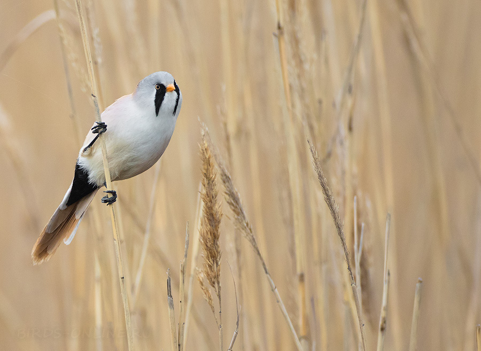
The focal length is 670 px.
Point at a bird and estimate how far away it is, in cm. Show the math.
Pixel: (124, 153)
Edge pixels: (33, 262), (172, 78)
Apparent span = sqrt((172 - 33)^2 + (262 - 78)^2) = 231 px
Actual span ≈ 13.7 cm
Depth = focal length * actual span / apparent span = 670 * 13.7 / 231 = 39.7 cm
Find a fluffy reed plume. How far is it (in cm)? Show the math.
Pixel: (210, 227)
Edge pixels: (202, 133), (222, 349)
Apparent span = sqrt((222 - 202)^2 + (349 - 133)^2) = 217 px
Actual span ≈ 14.2 cm
Depth = focal length * actual span / apparent span = 670 * 14.2 / 217 = 43.8 cm
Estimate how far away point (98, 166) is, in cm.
42.0
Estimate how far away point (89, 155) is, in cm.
42.6
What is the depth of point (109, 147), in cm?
40.2
